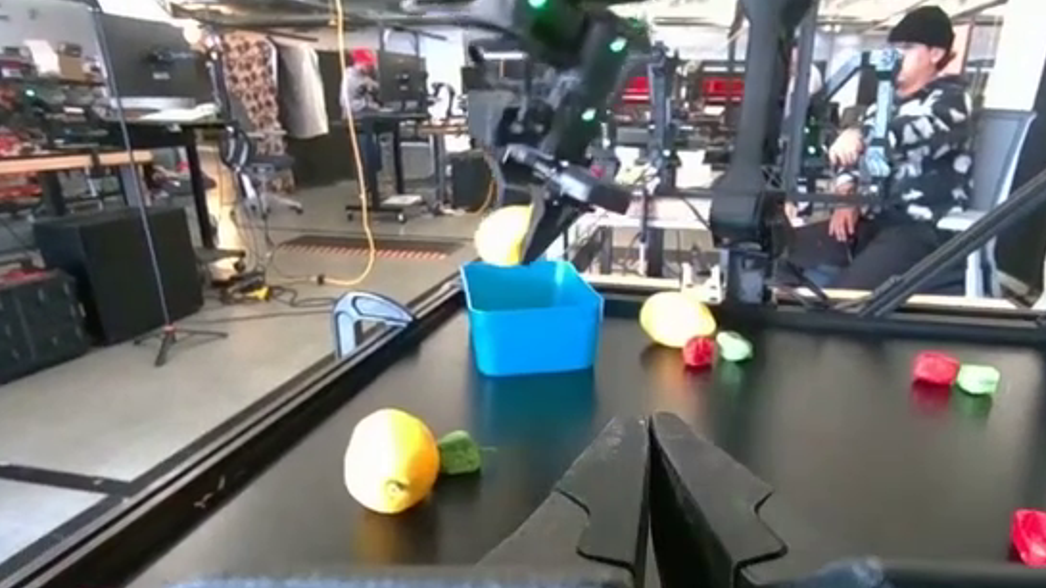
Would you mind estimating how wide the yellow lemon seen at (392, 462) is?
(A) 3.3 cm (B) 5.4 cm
(B)
